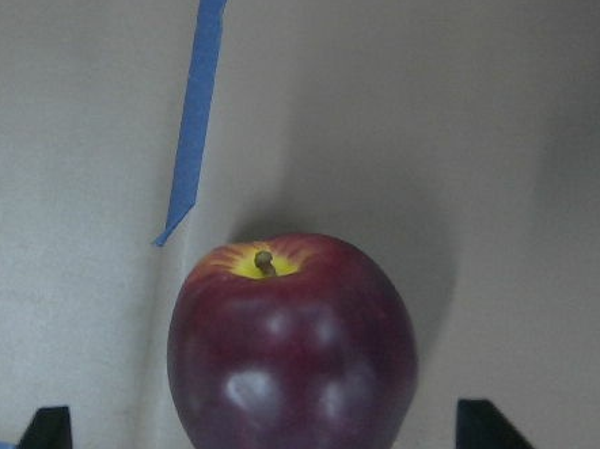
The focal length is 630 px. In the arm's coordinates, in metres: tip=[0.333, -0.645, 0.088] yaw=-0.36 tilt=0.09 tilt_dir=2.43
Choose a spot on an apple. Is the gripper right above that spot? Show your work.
Apple: pixel (291, 366)
Going straight down, the gripper lands at: (261, 377)
Gap right in the image ≈ 0.008 m
Gap up in the image ≈ 0.003 m
Image right, in the arm's axes = (cos(yaw), sin(yaw)) = (cos(-0.36), sin(-0.36)) = (0.936, -0.352)
Image up, in the arm's axes = (-sin(yaw), cos(yaw)) = (0.352, 0.936)
Move = gap right × image right + gap up × image up = 0.008 × (0.936, -0.352) + 0.003 × (0.352, 0.936) = (0.009, 0.000) m
Goal = tip + move = (0.333, -0.645) + (0.009, 0.000) = (0.342, -0.645) m
Length of the move = √(0.009² + 0.000²) = 0.009 m
Lined up (within 0.02 m)? 0.009 < 0.02, so yes
